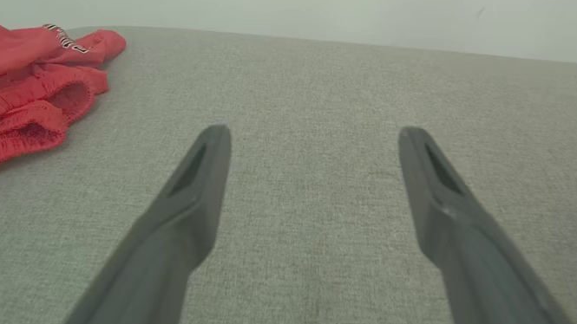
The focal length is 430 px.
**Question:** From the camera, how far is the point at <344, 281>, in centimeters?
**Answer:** ~21.5 cm.

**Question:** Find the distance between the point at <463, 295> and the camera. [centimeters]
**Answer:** ~7.2 cm.

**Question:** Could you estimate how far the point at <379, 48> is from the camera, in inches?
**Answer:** ~17.7 in.

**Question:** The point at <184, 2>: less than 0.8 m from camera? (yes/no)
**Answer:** Yes.

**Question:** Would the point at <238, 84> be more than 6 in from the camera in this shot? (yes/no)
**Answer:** Yes.

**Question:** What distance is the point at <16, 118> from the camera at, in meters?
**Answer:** ~0.270 m.

